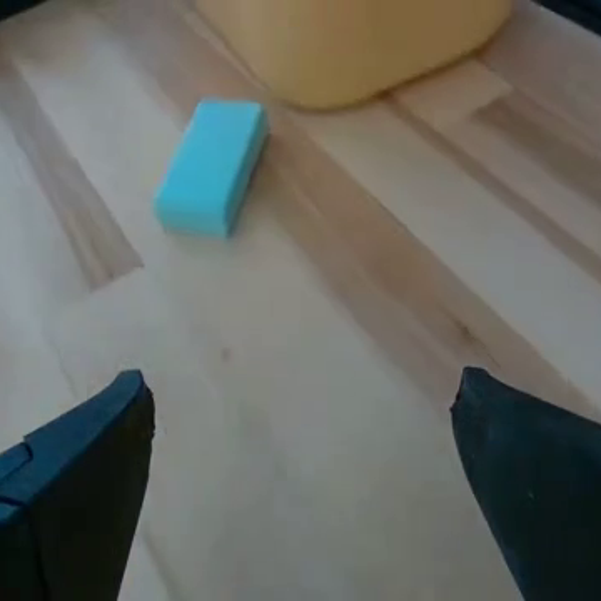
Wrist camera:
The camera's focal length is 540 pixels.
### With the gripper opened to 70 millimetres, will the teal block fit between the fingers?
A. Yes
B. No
A.

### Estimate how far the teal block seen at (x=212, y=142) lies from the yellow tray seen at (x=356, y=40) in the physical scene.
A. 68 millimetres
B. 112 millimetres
A.

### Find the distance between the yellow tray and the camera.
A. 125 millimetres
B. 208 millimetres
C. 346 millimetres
B.

